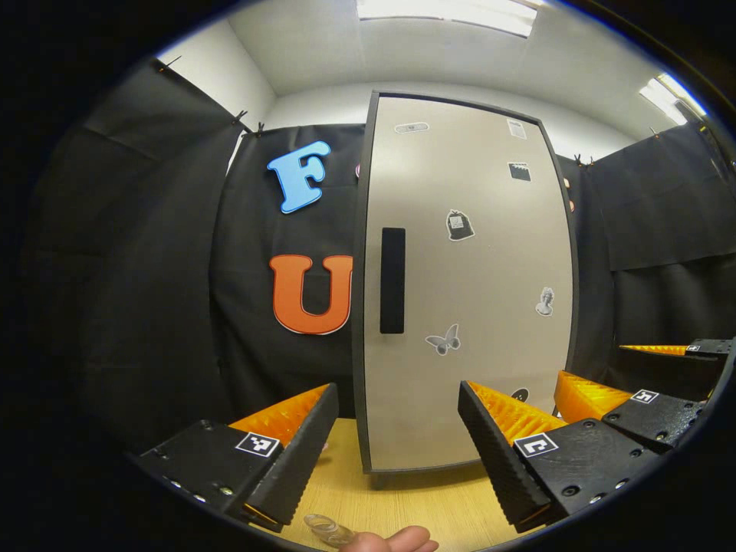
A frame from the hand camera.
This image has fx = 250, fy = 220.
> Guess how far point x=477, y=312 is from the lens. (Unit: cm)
About 31.0 centimeters from the camera.
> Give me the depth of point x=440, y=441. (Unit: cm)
Estimated at 29.3 centimeters.
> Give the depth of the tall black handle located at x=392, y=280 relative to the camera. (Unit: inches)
About 12.4 inches from the camera.
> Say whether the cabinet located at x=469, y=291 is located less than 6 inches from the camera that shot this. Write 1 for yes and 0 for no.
0
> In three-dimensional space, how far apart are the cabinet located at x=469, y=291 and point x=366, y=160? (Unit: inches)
Looks like 10.6 inches.
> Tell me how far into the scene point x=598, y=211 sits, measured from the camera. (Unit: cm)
Close to 74.4 centimeters.
